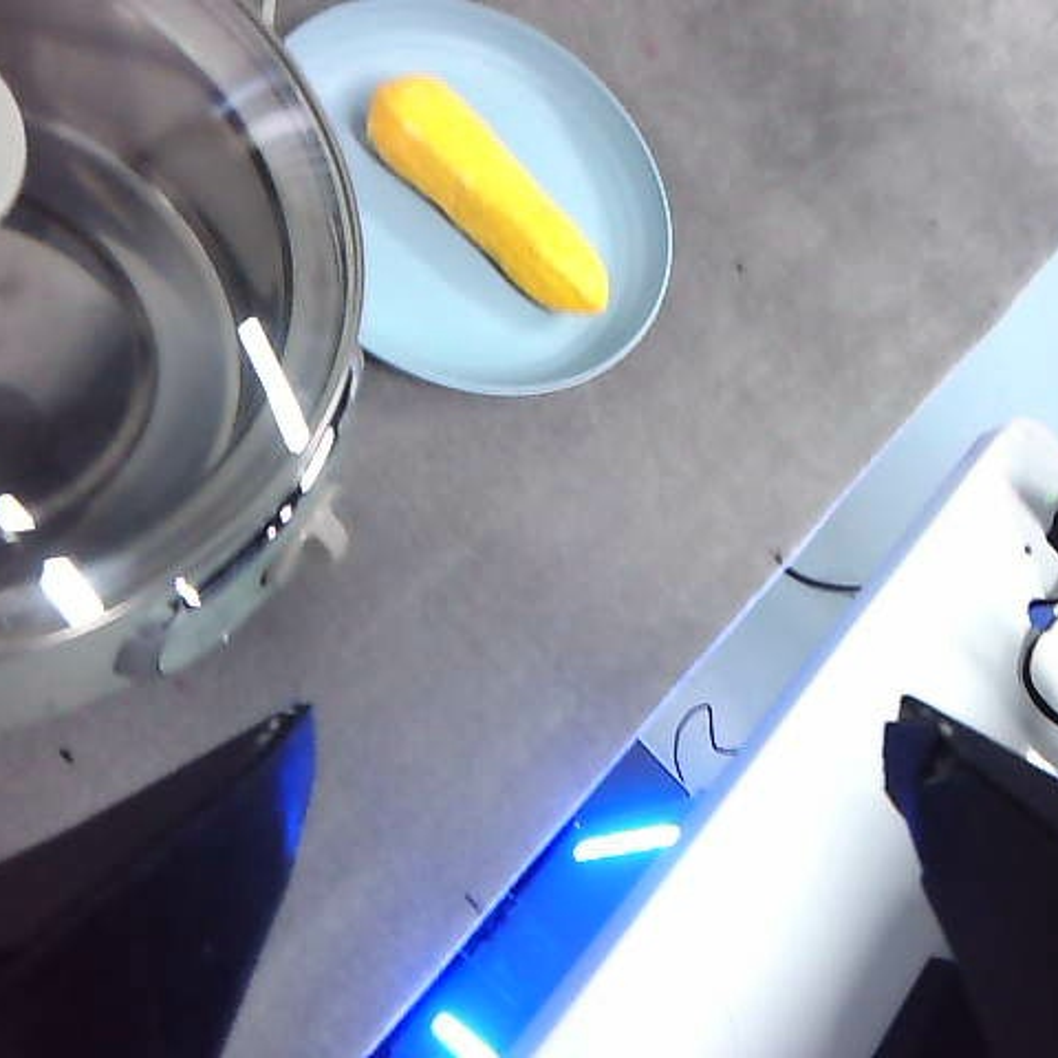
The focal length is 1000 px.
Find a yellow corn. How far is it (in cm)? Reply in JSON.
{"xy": [486, 190], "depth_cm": 43.9}
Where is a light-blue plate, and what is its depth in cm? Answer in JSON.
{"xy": [611, 289], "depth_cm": 48.5}
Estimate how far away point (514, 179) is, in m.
0.445
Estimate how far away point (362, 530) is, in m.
0.413
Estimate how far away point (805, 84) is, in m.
0.586
